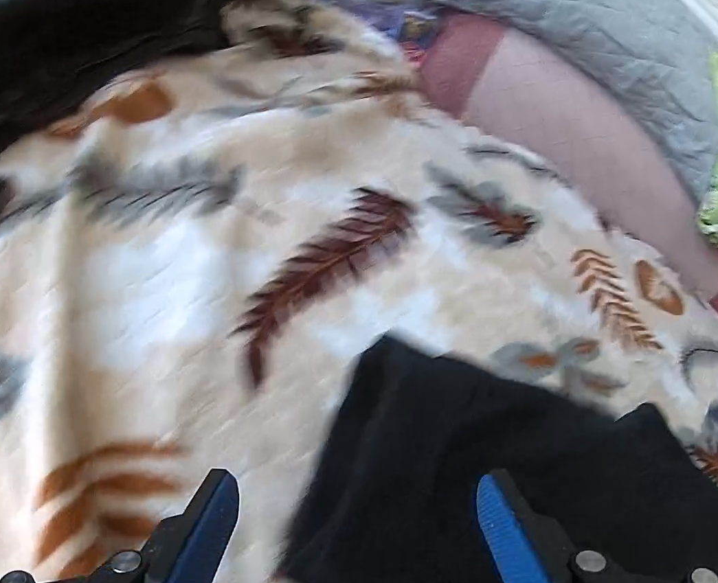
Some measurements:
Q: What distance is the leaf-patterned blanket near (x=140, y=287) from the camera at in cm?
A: about 20.8 cm
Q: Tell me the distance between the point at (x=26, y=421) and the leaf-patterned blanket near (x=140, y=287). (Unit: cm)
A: about 9.6 cm
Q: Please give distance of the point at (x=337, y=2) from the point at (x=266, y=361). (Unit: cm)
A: about 60.9 cm
